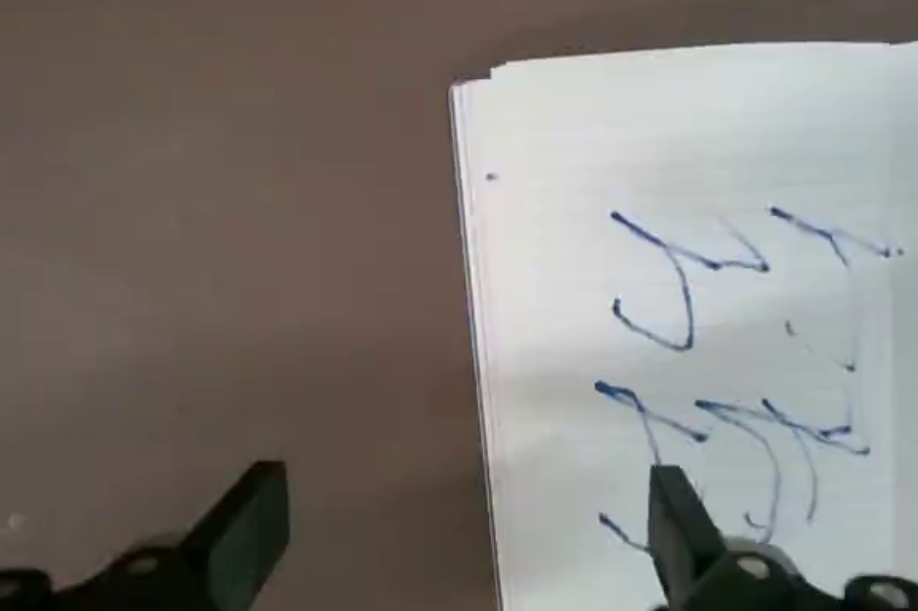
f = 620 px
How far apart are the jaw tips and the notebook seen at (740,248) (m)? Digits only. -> 0.121
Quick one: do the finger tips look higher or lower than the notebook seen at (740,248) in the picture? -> lower
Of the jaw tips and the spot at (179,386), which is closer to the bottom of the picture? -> the jaw tips
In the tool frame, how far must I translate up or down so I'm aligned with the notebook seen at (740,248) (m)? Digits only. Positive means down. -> -0.052
